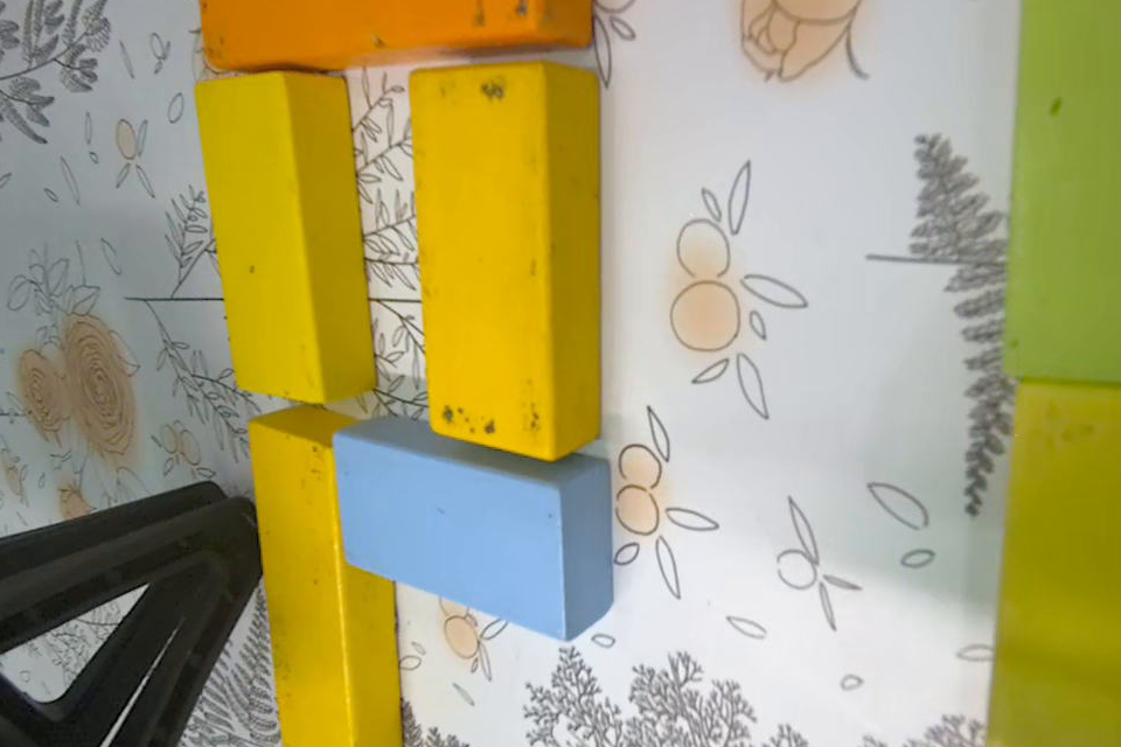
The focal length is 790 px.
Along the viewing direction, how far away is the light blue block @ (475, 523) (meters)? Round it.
0.15 meters
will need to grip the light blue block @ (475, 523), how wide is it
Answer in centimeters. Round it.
3 centimeters
